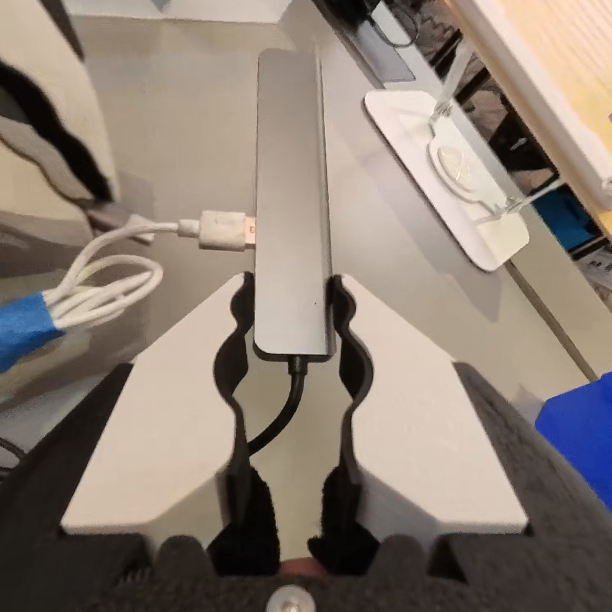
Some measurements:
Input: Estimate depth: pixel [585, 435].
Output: About 29.2 centimetres from the camera.
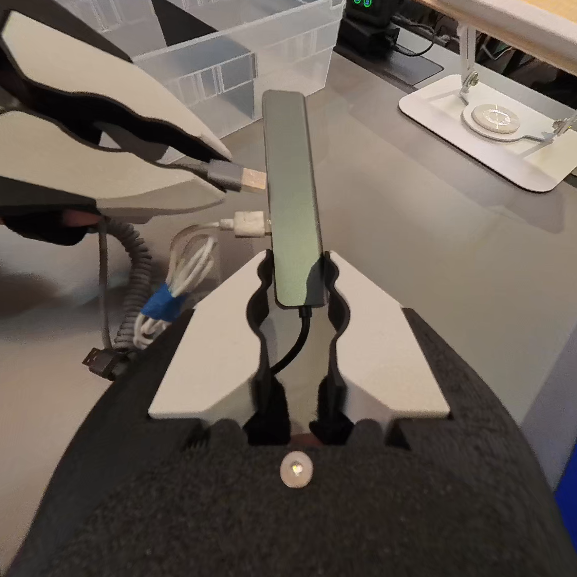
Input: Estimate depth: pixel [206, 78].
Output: About 26.3 centimetres from the camera.
